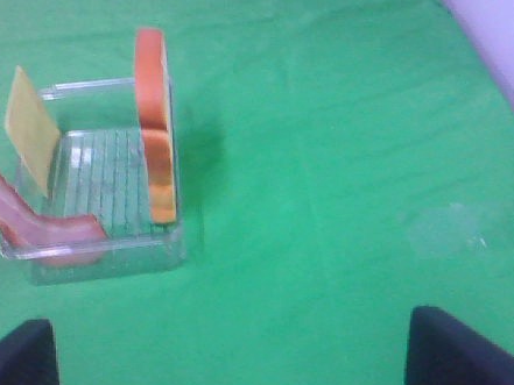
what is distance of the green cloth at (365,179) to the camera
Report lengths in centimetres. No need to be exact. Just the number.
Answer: 51
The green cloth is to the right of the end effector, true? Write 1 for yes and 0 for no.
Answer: 1
